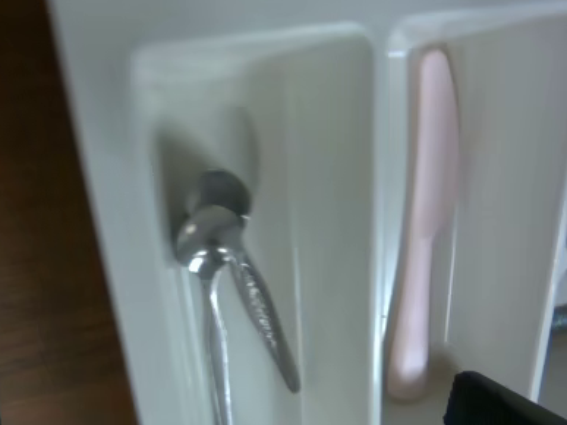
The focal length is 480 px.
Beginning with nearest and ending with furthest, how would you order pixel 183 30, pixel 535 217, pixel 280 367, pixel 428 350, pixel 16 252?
1. pixel 183 30
2. pixel 16 252
3. pixel 535 217
4. pixel 280 367
5. pixel 428 350

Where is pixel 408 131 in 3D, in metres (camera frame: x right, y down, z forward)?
(0.053, -0.035, 0.216)

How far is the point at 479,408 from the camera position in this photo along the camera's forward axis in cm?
8.8

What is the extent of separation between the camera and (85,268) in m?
0.187

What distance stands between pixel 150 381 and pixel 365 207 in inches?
3.72

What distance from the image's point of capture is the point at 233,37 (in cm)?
13.6

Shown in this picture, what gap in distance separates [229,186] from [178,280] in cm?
4.7

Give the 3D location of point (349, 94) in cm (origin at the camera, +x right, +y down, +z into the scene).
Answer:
(2.1, -3.8, 16.0)

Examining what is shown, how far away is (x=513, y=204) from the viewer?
0.681 ft

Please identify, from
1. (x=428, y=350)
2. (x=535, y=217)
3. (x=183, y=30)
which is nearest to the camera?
(x=183, y=30)

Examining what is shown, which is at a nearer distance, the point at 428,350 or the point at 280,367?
the point at 280,367

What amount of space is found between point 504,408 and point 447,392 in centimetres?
19.0

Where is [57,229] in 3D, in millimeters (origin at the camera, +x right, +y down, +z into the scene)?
(-89, 7, 179)

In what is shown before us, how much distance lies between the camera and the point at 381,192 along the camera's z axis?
165 millimetres

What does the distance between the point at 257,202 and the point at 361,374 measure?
8.1 cm

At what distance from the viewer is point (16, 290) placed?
17.9 centimetres

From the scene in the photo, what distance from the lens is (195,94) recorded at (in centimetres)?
17.9

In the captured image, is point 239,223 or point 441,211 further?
point 441,211

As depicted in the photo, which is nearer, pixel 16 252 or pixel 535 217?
pixel 16 252

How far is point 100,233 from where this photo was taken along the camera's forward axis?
13.7 centimetres

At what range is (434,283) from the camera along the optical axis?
241mm

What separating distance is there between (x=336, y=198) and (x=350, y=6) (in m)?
0.064

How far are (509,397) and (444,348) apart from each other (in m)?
0.179
